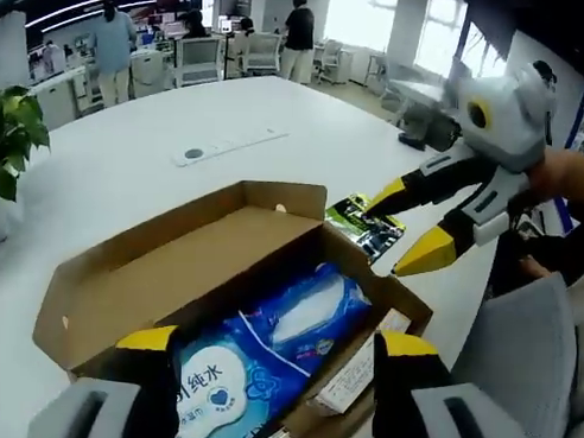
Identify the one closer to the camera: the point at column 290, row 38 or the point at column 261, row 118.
Between the point at column 290, row 38 and the point at column 261, row 118, the lens is nearest to the point at column 261, row 118.
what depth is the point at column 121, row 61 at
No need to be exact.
The estimated depth of the point at column 121, row 61 from the camera is 1.7 m.
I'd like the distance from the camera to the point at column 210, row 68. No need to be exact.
In camera coordinates, the point at column 210, row 68 has a depth of 2.1 m.
